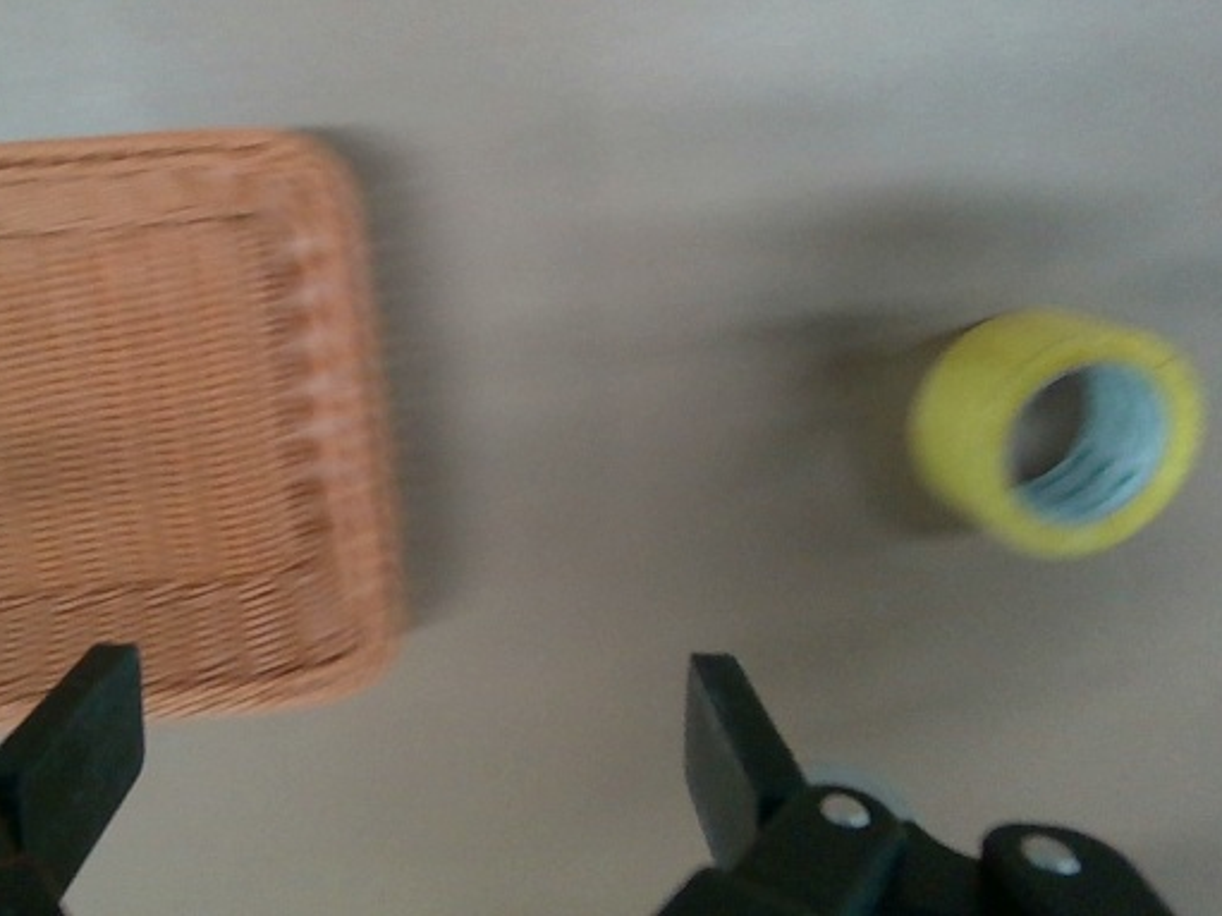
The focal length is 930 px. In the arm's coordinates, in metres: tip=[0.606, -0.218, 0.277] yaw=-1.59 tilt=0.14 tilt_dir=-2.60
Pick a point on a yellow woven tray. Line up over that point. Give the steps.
Yellow woven tray: pixel (44, 395)
Going straight down, the gripper lands at: (406, 365)
Error right in the image ≈ -0.166 m
Error up in the image ≈ -0.007 m
Image right, in the arm's axes = (cos(yaw), sin(yaw)) = (cos(-1.59), sin(-1.59)) = (-0.019, -1.000)
Image up, in the arm's axes = (-sin(yaw), cos(yaw)) = (1.000, -0.019)
Move = error right · image right + error up · image up = -0.166 · (-0.019, -1.000) + (-0.007) · (1.000, -0.019) = (-0.004, 0.166) m
Target = tip + move = (0.606, -0.218) + (-0.004, 0.166) = (0.602, -0.052) m
Distance to move = √((-0.004)² + 0.166²) = 0.166 m
Lined up already (within 0.02 m)? 0.166 ≥ 0.02, so no
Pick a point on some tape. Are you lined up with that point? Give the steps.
Tape: pixel (1127, 460)
Going straight down, the gripper lands at: (406, 365)
Error right in the image ≈ 0.343 m
Error up in the image ≈ -0.054 m
Image right, in the arm's axes = (cos(yaw), sin(yaw)) = (cos(-1.59), sin(-1.59)) = (-0.019, -1.000)
Image up, in the arm's axes = (-sin(yaw), cos(yaw)) = (1.000, -0.019)
Move = error right · image right + error up · image up = 0.343 · (-0.019, -1.000) + (-0.054) · (1.000, -0.019) = (-0.061, -0.342) m
Target = tip + move = (0.606, -0.218) + (-0.061, -0.342) = (0.545, -0.560) m
Distance to move = √((-0.061)² + (-0.342)²) = 0.347 m
Lined up (within 0.02 m)? 0.347 ≥ 0.02, so no
